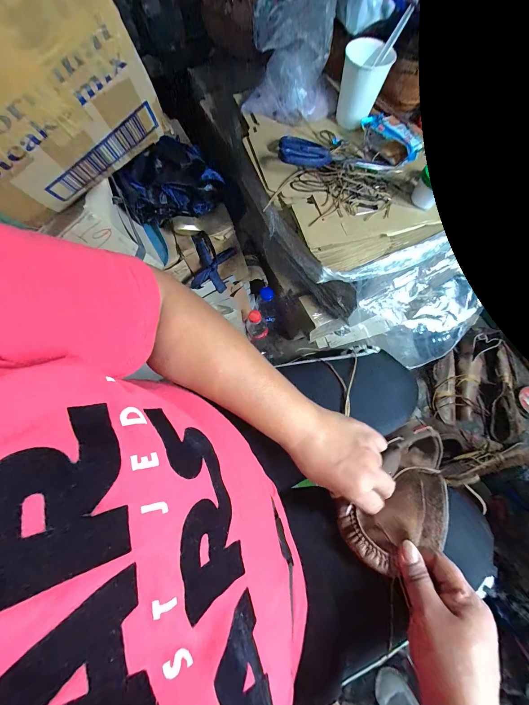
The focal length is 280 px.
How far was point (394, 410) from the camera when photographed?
390 millimetres

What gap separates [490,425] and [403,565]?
2.200 ft

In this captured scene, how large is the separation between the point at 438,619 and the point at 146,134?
0.592 meters

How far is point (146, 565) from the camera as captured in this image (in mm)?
127

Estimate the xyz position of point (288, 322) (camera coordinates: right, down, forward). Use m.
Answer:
(0.068, -0.083, 0.777)

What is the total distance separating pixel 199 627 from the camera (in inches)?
5.34

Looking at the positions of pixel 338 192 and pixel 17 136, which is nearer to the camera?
pixel 17 136

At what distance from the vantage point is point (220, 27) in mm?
532

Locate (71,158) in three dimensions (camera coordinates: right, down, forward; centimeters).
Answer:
(-22.0, -22.1, 31.9)

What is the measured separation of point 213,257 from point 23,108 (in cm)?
31.5

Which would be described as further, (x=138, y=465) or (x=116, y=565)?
(x=138, y=465)

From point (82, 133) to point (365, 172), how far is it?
0.373 meters

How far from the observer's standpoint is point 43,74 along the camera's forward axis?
24.5 centimetres

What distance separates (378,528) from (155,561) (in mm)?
261

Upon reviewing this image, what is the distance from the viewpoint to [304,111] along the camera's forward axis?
446 mm

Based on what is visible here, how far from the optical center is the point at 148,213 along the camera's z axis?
49.6 centimetres

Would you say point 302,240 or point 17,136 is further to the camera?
point 302,240

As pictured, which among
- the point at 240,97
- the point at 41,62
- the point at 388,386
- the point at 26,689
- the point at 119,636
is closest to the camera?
the point at 26,689

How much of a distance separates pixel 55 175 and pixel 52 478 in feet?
1.186

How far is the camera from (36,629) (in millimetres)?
99

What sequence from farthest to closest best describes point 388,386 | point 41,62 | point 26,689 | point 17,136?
point 388,386
point 17,136
point 41,62
point 26,689

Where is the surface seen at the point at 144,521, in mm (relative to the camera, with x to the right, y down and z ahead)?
(-57, 80, 132)

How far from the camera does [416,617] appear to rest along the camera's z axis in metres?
0.232
